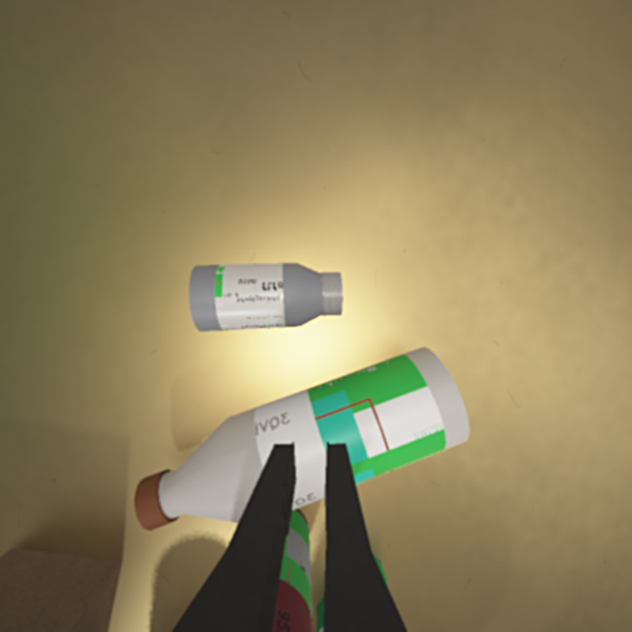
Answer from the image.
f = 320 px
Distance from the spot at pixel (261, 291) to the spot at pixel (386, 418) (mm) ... 103
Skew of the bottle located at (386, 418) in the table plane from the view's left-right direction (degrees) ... 19
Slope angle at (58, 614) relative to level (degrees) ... 90
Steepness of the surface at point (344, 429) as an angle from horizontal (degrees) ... 19
